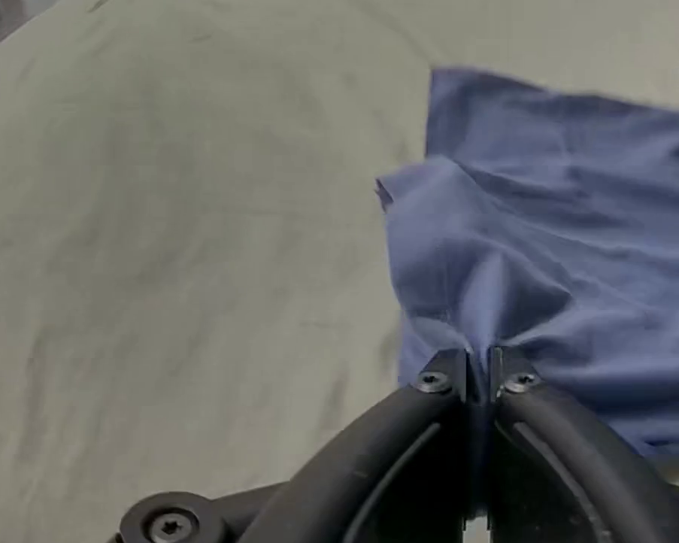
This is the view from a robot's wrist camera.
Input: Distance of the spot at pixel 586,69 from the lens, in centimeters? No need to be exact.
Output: Roughly 29 cm
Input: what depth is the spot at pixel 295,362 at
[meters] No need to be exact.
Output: Roughly 0.20 m
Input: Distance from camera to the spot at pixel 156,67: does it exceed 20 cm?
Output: Yep
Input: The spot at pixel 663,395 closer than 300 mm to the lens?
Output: Yep
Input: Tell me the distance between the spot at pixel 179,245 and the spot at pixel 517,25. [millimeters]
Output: Roughly 359 mm
